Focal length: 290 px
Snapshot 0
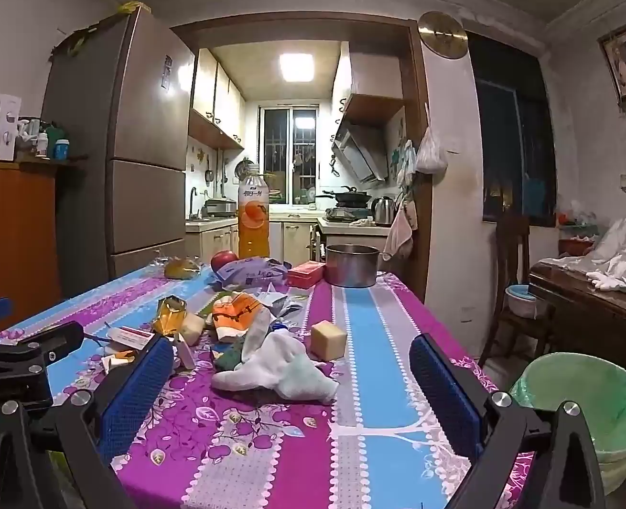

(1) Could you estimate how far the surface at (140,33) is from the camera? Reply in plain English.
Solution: Somewhere near 0.77 metres.
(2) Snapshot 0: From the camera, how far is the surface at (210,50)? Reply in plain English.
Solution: I'd estimate 2.02 metres.
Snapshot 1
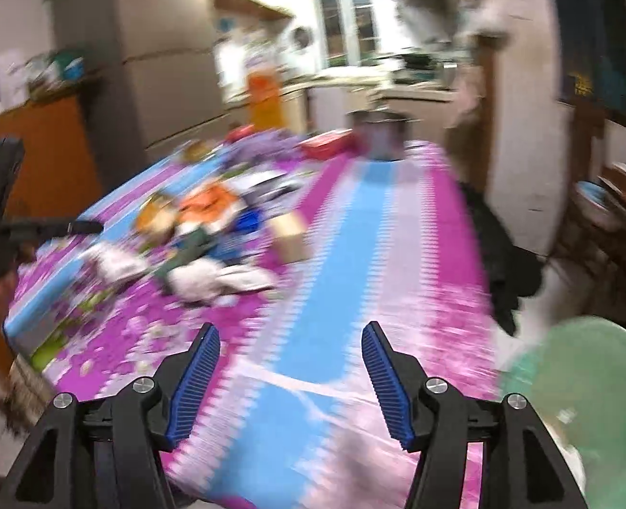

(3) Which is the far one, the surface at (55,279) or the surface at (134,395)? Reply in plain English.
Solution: The surface at (55,279) is further.
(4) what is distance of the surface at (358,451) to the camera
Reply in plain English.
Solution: Approximately 0.16 metres.
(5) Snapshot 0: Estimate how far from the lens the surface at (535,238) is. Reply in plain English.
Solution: The depth is 1.55 metres.
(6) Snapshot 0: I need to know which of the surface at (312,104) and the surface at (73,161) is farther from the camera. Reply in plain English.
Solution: The surface at (312,104) is farther.
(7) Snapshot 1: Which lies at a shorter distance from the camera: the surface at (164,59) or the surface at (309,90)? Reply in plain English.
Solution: The surface at (164,59) sits closer.
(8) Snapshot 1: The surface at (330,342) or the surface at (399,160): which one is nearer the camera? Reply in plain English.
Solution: the surface at (330,342)
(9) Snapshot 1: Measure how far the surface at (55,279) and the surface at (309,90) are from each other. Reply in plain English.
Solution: approx 3.02 metres
